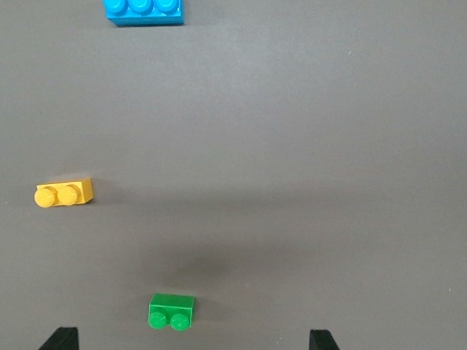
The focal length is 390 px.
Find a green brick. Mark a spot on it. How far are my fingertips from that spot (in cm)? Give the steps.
Where the fingertips would meet: pixel (196, 337), depth: about 16.4 cm
Green brick: pixel (172, 311), depth: about 55.9 cm
Ahead = object depth - fingertip depth = 55.9 - 16.4 = 39.5 cm
Right of the fingertips: about -5.8 cm
Down from the fingertips: about 11.1 cm
Straight-line distance = sqrt(ahead^2 + right^2 + down^2) = sqrt(39.5^2 + (-5.8)^2 + 11.1^2) = 41.4 cm
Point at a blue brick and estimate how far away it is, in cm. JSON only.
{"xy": [143, 6], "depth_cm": 47.5}
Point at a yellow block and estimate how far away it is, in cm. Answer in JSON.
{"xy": [62, 192], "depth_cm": 51.7}
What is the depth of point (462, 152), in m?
0.552
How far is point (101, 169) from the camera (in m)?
0.563
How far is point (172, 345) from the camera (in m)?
0.615
